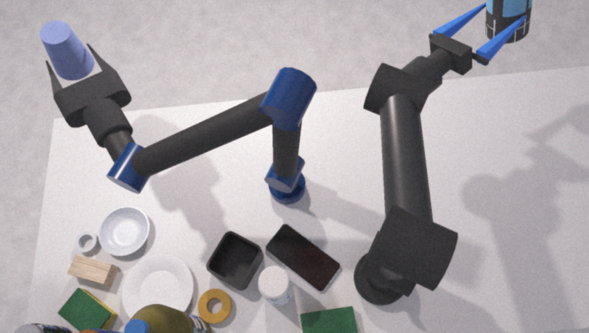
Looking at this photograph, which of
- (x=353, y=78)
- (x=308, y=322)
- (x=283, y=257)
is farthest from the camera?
(x=353, y=78)

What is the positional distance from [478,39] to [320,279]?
1.514 meters

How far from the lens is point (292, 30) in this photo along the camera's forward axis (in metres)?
2.045

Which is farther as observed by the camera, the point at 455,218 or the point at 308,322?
the point at 455,218

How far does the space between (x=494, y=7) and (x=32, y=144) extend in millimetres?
1814

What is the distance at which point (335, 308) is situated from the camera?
0.929m

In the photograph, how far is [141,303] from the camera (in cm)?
94.4

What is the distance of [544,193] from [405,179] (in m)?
0.559

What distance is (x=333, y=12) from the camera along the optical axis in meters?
2.075

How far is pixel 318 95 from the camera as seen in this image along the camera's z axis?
1130 millimetres

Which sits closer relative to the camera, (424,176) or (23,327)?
(424,176)

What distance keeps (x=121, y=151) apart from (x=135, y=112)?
38.3 centimetres

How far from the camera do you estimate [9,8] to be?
85.31 inches

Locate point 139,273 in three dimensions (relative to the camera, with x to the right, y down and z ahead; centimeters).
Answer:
(-33.1, 23.0, 96.3)

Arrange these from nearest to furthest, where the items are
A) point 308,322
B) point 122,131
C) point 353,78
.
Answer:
point 122,131 → point 308,322 → point 353,78

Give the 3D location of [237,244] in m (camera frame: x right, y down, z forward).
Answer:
(-0.126, 0.171, 0.987)

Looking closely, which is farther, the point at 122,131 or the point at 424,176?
the point at 122,131

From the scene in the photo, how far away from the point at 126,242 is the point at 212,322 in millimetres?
268

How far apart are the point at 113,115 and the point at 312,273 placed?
50.3cm

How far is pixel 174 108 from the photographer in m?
1.132

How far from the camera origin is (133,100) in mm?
1933

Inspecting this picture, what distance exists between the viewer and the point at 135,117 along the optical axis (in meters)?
1.127

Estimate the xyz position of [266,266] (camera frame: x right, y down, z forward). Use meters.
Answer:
(-0.061, 0.215, 0.969)
